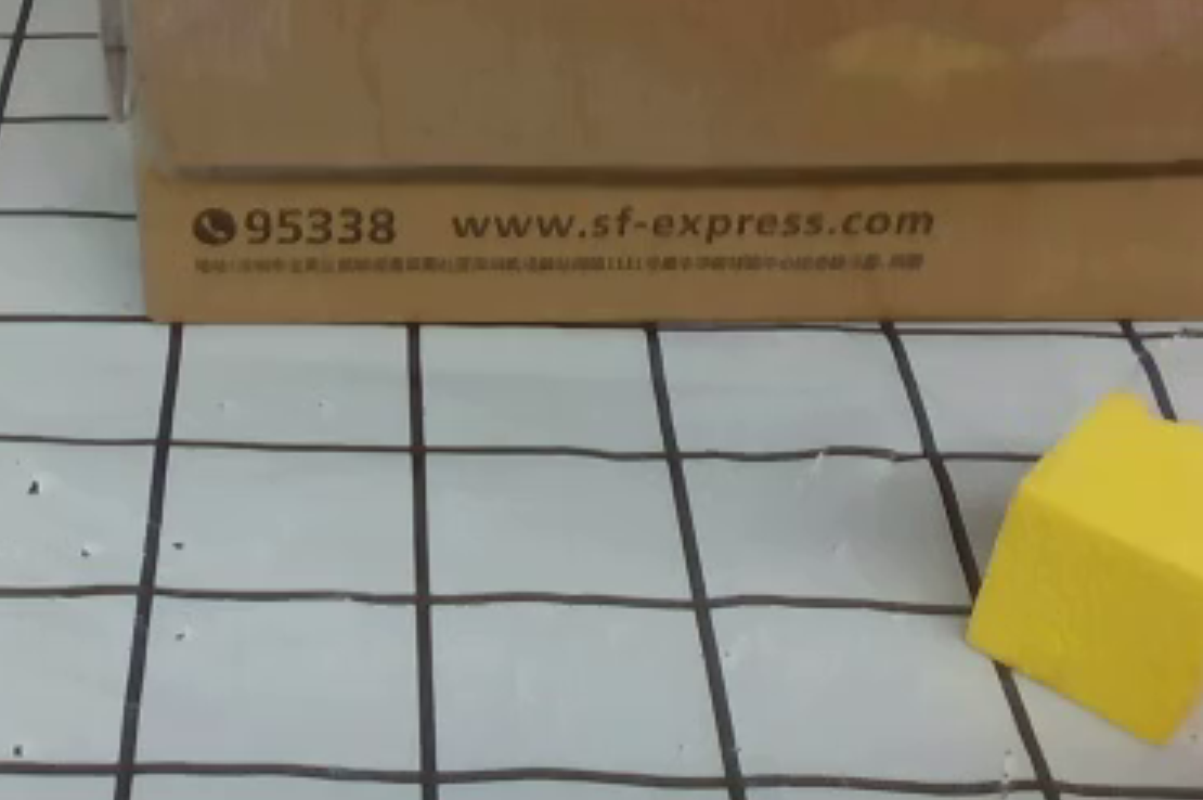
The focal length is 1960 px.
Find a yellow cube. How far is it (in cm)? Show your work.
Pixel: (1146, 567)
Opposite edges: (1066, 698), (1202, 427)
Size in pixels = sqrt((1202 - 1066)**2 + (698 - 427)**2) = 303 px
Physical size ~ 5.1 cm
Depth = focal length * physical size / size in pixels = 1960 * 5.1 / 303 = 33.0 cm
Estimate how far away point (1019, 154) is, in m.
0.39
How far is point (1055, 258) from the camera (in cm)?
41.0
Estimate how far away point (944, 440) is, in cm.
39.4
